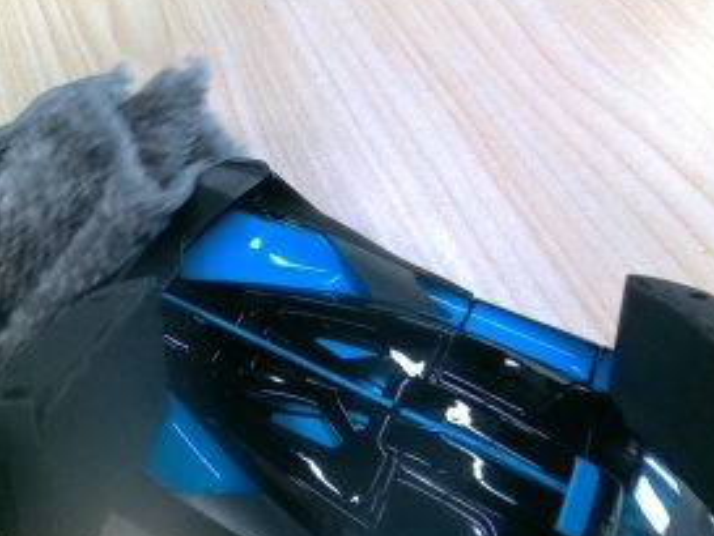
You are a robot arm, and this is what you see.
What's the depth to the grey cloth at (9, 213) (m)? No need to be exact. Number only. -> 0.10
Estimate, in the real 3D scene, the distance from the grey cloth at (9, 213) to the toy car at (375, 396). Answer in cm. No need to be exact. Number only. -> 7
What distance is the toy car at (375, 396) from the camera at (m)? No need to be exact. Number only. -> 0.09
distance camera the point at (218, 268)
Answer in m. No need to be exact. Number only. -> 0.11
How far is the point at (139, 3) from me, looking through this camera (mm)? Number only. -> 193
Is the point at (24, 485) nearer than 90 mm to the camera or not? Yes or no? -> Yes.
